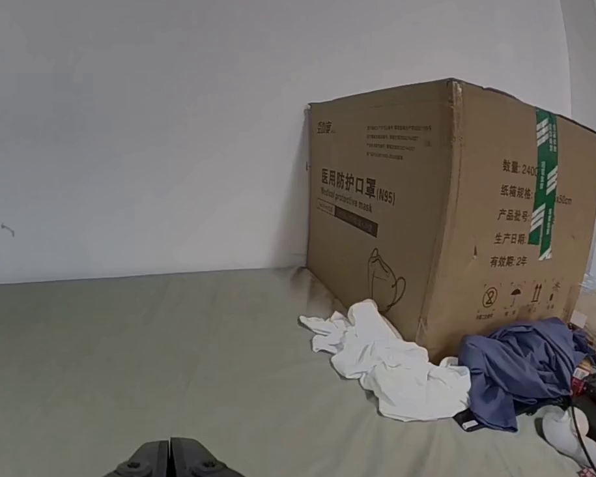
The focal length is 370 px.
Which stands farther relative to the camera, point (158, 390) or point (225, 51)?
point (225, 51)

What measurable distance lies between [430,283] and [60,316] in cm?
78.4

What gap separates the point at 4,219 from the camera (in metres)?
0.854

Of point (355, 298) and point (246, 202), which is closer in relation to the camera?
point (355, 298)

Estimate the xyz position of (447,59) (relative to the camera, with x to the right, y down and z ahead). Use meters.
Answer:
(0.566, -0.624, 1.198)

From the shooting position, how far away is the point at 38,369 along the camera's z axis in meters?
0.510

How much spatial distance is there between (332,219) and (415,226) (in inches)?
14.33

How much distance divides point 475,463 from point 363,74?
1.062 m

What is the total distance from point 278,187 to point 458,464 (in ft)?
2.881

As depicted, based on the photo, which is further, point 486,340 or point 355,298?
point 355,298

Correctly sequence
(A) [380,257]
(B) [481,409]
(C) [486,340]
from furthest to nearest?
(A) [380,257] > (C) [486,340] > (B) [481,409]

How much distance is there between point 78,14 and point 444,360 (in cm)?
120.7

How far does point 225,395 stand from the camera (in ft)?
1.762

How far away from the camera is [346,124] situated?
88.6cm

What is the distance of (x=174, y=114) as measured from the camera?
0.970 m

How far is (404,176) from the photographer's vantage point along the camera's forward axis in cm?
69.0

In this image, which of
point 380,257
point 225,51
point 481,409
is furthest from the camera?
point 225,51

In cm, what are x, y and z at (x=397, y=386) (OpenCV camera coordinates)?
(16.7, 22.1, 54.8)

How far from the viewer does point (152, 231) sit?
3.358 ft

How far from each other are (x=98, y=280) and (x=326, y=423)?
0.786 meters

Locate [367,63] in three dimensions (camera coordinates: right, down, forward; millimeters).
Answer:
(251, -549, 1119)

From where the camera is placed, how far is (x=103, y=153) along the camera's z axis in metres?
0.926

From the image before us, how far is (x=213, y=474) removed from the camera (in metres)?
0.075
